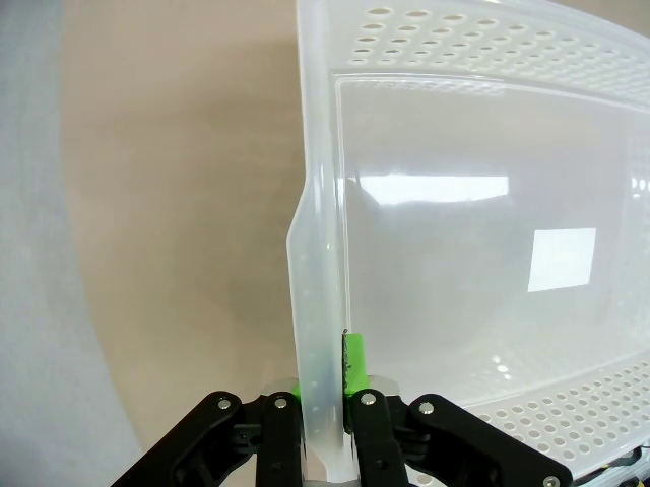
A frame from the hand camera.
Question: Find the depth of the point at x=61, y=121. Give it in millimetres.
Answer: 174 millimetres.

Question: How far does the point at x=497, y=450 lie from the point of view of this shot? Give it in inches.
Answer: 3 inches.

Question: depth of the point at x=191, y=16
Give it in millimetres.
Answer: 163 millimetres.

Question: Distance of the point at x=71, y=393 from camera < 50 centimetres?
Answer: Yep.

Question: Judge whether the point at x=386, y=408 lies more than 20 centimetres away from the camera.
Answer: Nope.

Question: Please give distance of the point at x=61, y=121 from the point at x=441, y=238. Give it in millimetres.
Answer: 233 millimetres.

